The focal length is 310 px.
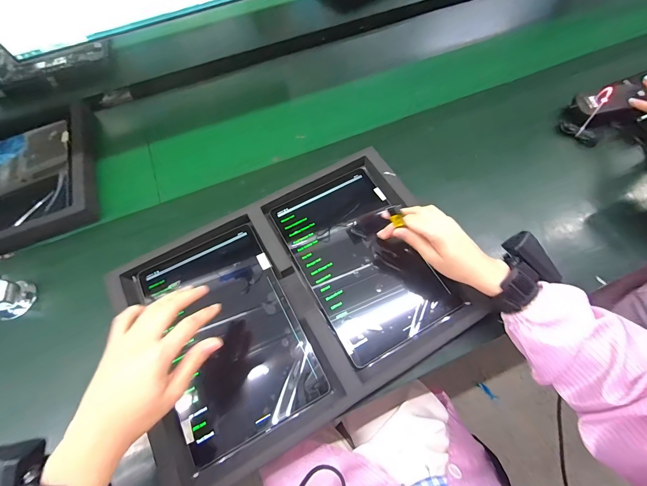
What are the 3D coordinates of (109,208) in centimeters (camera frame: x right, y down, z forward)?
(-34.4, -5.5, 49.8)

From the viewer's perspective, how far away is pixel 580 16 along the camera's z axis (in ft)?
3.594

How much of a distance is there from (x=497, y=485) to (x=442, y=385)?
25.50 inches

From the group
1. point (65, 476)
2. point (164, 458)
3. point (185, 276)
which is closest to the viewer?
point (65, 476)

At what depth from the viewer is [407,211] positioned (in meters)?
0.386

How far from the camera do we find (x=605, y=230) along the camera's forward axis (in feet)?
1.570

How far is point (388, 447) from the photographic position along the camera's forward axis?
1.616 feet

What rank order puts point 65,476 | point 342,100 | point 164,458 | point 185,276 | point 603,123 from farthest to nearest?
point 342,100 → point 603,123 → point 185,276 → point 164,458 → point 65,476

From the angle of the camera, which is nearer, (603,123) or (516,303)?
(516,303)

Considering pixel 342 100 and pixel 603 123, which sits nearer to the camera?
pixel 603 123

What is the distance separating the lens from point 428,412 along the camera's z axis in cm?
54.6

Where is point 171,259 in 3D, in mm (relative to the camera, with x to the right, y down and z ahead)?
(-216, 23, 441)

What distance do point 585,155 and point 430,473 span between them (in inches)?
23.10

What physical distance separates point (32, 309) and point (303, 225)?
1.343 ft

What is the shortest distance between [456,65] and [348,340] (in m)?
0.620

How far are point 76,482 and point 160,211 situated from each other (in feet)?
1.252

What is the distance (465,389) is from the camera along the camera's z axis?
1.032 m

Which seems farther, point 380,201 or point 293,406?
point 380,201

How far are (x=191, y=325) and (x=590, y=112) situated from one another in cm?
70.0

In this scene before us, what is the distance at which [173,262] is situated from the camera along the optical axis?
17.27 inches

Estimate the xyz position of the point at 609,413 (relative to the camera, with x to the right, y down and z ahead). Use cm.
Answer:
(28.1, 16.8, 30.5)

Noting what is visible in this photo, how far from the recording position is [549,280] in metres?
0.366

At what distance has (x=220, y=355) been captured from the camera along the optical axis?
466 millimetres
